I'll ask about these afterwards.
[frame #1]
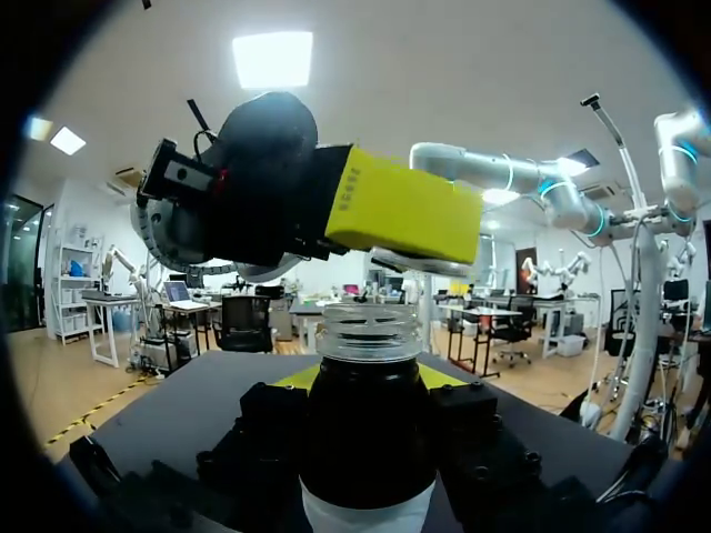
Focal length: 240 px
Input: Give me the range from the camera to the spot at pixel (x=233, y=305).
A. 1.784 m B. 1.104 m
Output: A.
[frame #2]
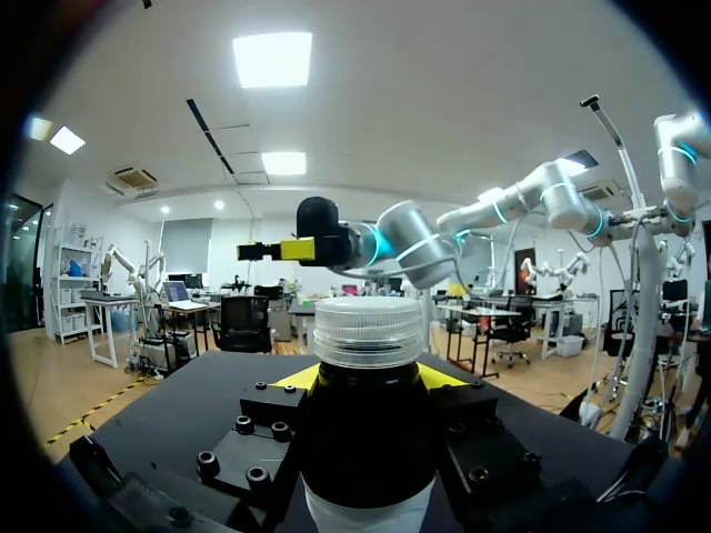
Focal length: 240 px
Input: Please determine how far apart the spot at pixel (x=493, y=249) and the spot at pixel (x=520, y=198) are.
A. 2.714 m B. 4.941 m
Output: B.
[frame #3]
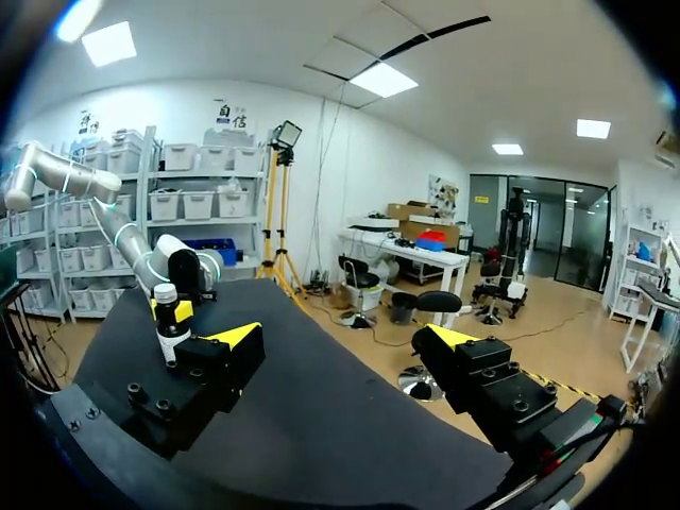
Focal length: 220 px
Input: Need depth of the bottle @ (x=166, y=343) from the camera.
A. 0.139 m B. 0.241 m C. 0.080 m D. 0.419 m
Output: B.
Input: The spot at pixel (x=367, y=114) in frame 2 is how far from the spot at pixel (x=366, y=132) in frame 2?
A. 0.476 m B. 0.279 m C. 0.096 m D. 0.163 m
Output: B.
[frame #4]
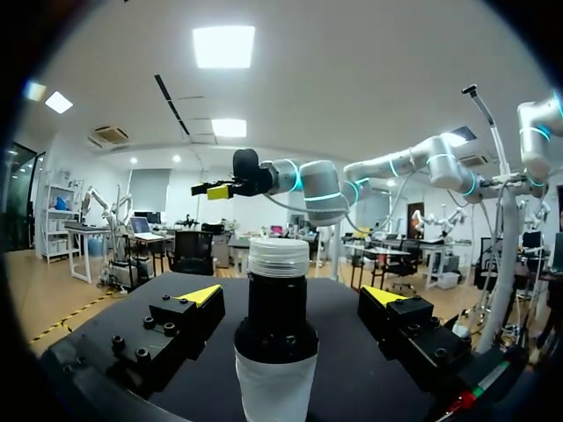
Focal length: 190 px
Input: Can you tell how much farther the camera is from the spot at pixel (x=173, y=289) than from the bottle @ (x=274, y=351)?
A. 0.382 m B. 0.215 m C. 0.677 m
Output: A.
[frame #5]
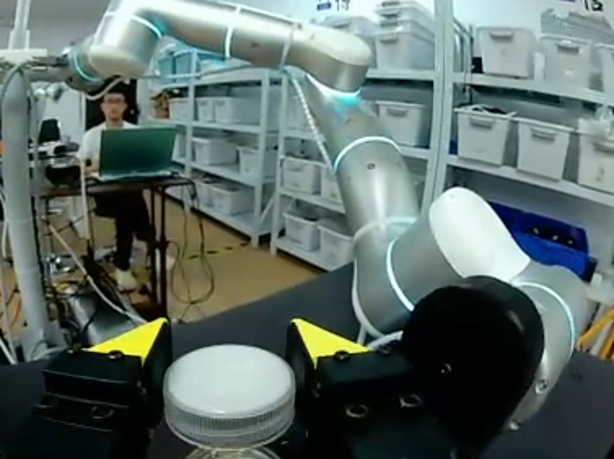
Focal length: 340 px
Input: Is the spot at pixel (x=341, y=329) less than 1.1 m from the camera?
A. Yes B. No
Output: A.
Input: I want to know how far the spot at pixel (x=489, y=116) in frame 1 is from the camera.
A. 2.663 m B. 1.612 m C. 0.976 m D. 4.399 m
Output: B.
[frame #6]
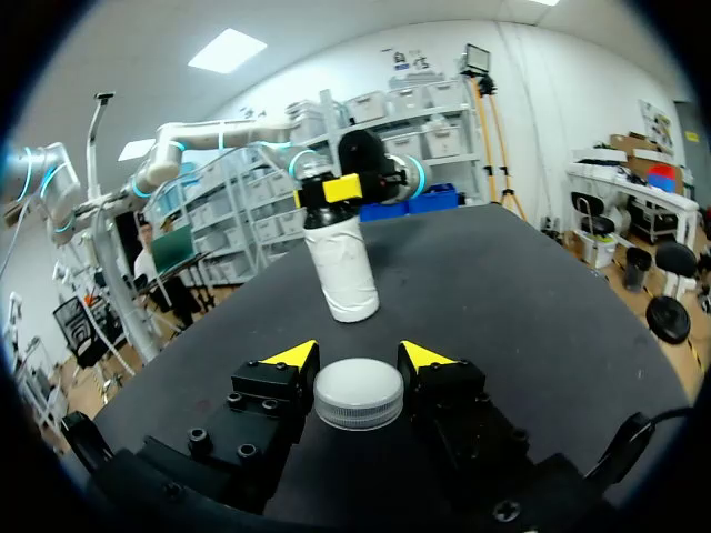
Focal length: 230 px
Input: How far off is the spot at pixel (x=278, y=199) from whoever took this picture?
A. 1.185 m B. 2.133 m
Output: B.
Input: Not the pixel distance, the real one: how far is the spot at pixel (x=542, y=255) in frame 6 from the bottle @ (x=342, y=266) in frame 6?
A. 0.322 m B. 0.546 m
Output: A.
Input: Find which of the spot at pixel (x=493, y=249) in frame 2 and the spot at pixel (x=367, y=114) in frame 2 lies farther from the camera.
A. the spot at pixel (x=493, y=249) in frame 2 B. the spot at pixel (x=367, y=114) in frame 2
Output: A.
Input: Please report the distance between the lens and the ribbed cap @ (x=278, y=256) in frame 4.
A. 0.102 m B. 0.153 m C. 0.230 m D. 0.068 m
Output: A.
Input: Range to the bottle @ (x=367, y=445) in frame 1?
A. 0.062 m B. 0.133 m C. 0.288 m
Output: A.
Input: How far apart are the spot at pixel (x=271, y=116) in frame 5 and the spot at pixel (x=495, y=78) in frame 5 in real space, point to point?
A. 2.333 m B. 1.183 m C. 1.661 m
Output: C.
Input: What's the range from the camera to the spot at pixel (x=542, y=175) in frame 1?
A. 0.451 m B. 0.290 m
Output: A.
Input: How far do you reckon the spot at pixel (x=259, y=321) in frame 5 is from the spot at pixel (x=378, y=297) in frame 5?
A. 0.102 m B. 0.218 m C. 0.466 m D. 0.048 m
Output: B.
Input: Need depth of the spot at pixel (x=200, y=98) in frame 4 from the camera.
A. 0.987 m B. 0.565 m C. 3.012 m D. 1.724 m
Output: D.
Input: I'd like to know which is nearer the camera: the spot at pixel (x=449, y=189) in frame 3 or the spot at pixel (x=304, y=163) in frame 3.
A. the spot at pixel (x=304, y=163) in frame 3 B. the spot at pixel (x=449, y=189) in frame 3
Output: A.
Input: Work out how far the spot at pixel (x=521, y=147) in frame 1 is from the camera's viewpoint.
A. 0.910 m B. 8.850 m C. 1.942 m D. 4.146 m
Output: C.
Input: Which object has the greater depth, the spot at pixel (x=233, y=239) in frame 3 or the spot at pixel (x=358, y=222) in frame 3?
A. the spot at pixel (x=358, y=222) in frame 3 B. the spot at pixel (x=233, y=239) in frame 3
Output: A.
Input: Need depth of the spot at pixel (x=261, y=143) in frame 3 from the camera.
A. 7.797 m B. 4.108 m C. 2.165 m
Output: C.
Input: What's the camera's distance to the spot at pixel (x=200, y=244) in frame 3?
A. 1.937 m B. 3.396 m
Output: A.
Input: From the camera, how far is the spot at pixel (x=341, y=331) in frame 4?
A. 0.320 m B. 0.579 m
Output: A.
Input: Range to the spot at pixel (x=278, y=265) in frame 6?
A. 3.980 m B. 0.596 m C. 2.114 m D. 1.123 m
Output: B.
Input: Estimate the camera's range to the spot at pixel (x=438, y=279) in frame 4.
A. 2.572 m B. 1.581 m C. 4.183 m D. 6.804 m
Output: A.
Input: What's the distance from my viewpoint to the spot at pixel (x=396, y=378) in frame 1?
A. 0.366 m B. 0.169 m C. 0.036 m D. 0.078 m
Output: D.
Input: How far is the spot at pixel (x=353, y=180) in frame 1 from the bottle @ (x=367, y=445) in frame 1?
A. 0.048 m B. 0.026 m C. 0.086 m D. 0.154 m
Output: C.
